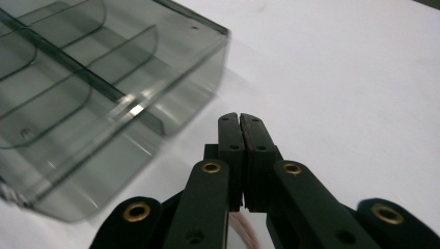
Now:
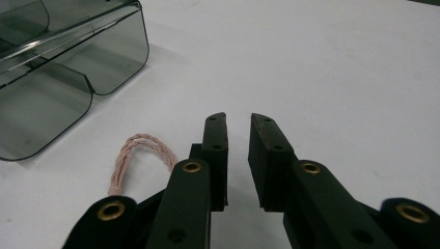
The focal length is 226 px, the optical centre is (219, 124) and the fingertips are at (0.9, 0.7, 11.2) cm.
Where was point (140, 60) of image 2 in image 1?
[211, 89]
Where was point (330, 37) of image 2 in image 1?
[417, 79]
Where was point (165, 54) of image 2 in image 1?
[234, 80]
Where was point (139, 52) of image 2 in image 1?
[212, 79]
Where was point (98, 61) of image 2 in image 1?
[179, 94]
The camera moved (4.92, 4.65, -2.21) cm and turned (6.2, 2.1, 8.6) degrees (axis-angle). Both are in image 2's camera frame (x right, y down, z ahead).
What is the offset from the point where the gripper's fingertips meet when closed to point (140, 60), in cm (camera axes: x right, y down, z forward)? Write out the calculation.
Match in image 1: (211, 89)
Lens distortion: small
Without the rotation = (211, 89) rotated by (-6.2, -2.1, -8.6) degrees = (200, 116)
Disparity in x = 200 - 140 = 60 px
Pixels from centre = 200 - 219 = -19 px
Depth = (focal length * move right - pixels from centre * move ahead) / disparity = (226 * 4.92 - (-19) * (-2.21)) / 60 = (1111.92 - 41.99) / 60 = 1069.93 / 60 = 17.8 cm
Right of the camera = (x - centre x) * depth / focal length = (140 - 219) * 17.8 / 226 = -6.2 cm
Down from the camera = (y - centre y) * depth / focal length = (60 - 124) * 17.8 / 226 = -5.0 cm
From the fingertips = (right, down, depth) - fingertips = (-6.2, -5.0, 17.8) - (0.9, 0.7, 11.2) = (-7.1, -5.7, 6.6) cm
Between the fingers? no
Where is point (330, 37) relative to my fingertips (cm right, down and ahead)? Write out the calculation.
Match in image 1: (417, 79)
Lens distortion: small
Without the rotation = (417, 79) rotated by (-6.2, -2.1, -8.6) degrees = (392, 78)
Disparity in x = 392 - 330 = 62 px
Pixels from centre = 392 - 219 = 173 px
Depth = (focal length * move right - pixels from centre * move ahead) / disparity = (226 * 4.92 - 173 * (-2.21)) / 62 = (1111.92 - (-382.33)) / 62 = 1494.25 / 62 = 24.1 cm
Right of the camera = (x - centre x) * depth / focal length = (330 - 219) * 24.1 / 226 = 11.8 cm
Down from the camera = (y - centre y) * depth / focal length = (37 - 124) * 24.1 / 226 = -9.3 cm
From the fingertips = (right, down, depth) - fingertips = (11.8, -9.3, 24.1) - (0.9, 0.7, 11.2) = (10.9, -10.0, 12.9) cm
Between the fingers? no
